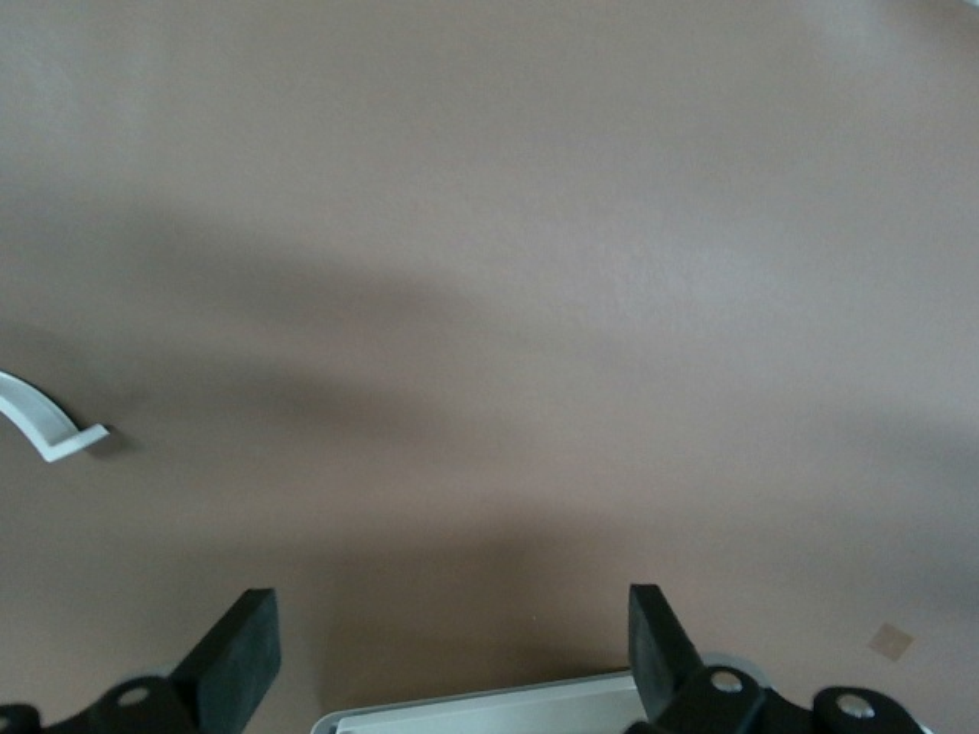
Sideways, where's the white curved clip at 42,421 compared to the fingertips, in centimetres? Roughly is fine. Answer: Roughly 26 centimetres left.
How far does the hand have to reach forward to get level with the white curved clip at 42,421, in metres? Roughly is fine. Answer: Roughly 0.19 metres ahead of the tips.
